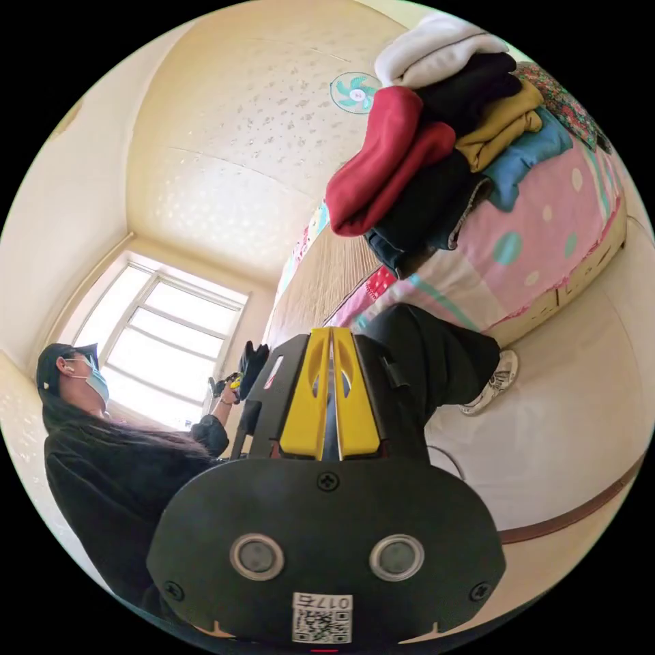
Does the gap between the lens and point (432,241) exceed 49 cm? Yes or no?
no
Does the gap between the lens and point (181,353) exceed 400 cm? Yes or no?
no
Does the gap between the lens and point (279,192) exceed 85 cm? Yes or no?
yes
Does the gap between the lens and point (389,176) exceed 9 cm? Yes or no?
yes
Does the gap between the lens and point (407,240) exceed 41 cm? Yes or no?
no
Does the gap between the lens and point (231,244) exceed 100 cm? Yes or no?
yes
